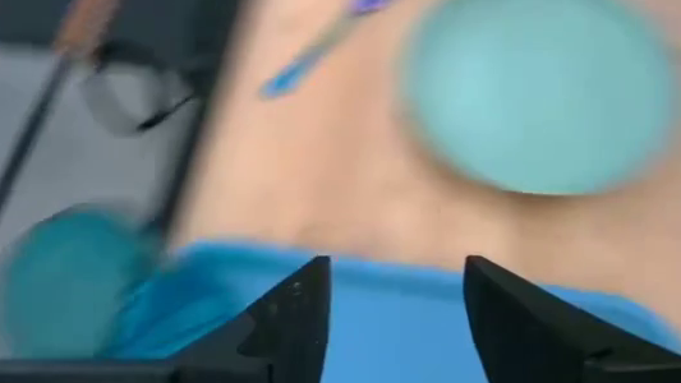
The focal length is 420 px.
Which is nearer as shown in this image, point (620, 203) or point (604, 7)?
point (620, 203)

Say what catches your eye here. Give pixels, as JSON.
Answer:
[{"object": "cup", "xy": [67, 282]}]

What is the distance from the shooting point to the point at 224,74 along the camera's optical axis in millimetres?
448

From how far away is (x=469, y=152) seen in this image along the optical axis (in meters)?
0.378

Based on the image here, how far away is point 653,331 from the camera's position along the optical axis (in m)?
0.303

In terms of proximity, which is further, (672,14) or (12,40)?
(12,40)

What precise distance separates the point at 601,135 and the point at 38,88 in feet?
1.952

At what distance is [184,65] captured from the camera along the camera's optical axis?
0.466 meters

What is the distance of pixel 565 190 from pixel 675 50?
21.4cm

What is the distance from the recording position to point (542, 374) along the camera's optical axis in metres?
0.067

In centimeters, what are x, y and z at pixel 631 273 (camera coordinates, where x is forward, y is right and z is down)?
(33.1, 24.6, 6.9)

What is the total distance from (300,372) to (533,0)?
472 millimetres

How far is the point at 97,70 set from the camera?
1.590ft

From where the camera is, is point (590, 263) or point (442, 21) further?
point (442, 21)

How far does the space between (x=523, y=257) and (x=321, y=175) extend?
0.197 meters

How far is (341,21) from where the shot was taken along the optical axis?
46.6 cm

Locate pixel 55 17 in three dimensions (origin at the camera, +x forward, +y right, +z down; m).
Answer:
(0.524, -0.343, -0.210)

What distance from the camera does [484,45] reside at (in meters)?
0.427
